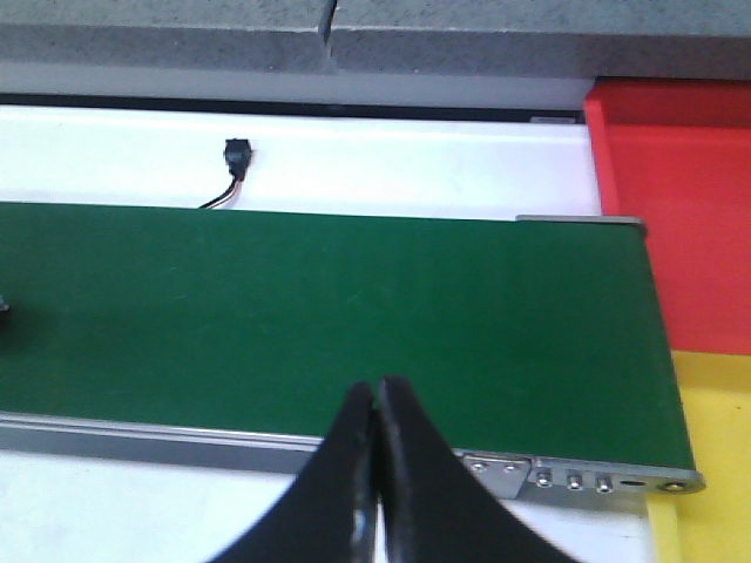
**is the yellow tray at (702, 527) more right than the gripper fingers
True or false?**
True

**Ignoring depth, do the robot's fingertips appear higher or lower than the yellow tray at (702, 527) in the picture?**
Higher

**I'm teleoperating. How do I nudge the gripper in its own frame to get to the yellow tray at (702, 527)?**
Right: 6.9 inches, down: 6.6 inches and forward: 5.6 inches

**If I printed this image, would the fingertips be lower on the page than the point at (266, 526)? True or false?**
False

